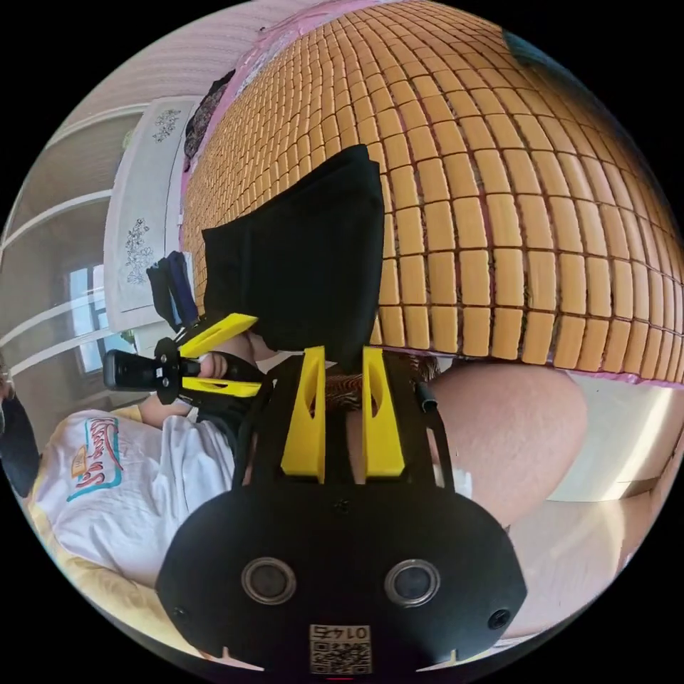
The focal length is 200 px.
I want to know how far the spot at (x=188, y=267) is from the camera.
[1] 33 centimeters
[2] 338 centimeters
[3] 156 centimeters
[4] 72 centimeters
[4]
From the viewpoint of this shot, is the spot at (x=248, y=354) under 40 centimeters away?
[1] Yes
[2] No
[2]
please estimate depth for the spot at (x=389, y=273)
[1] 50 centimeters
[2] 35 centimeters
[3] 18 centimeters
[4] 25 centimeters
[3]
Estimate depth: the spot at (x=439, y=339).
[1] 33 centimeters
[2] 16 centimeters
[2]
Guess how far the spot at (x=178, y=310) is from the lens.
[1] 72 centimeters
[2] 121 centimeters
[3] 204 centimeters
[4] 343 centimeters
[1]
Range to the spot at (x=486, y=422)?
[1] 4 centimeters
[2] 7 centimeters
[3] 11 centimeters
[3]
Report the point-to-point distance between the spot at (x=486, y=422) and the spot at (x=389, y=273).
[1] 5 centimeters
[2] 9 centimeters
[3] 25 centimeters
[4] 15 centimeters
[4]
What distance is the spot at (x=434, y=275) from the camera at?
[1] 15 centimeters
[2] 11 centimeters
[1]
